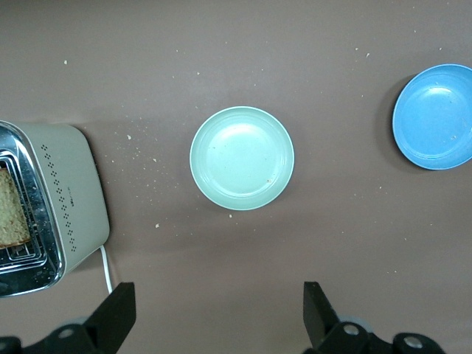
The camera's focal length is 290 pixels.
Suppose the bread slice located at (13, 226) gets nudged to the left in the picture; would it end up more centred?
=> no
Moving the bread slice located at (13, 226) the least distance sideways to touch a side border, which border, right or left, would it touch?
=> left
